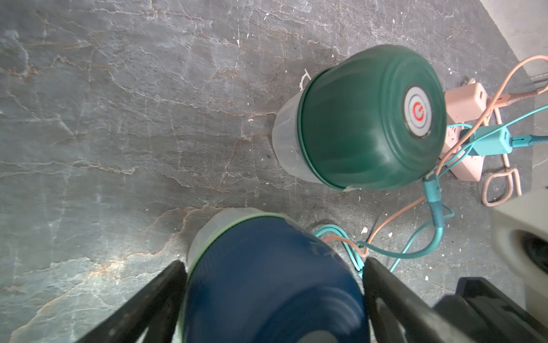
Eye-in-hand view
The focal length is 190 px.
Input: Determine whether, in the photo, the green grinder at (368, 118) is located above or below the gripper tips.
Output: above
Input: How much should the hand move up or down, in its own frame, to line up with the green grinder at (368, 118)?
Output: up: 2.5 in
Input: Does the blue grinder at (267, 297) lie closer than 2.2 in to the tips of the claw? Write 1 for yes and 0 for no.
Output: 1
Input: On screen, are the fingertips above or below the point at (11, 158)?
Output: below
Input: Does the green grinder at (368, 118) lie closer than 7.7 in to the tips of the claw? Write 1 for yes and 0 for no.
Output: 1
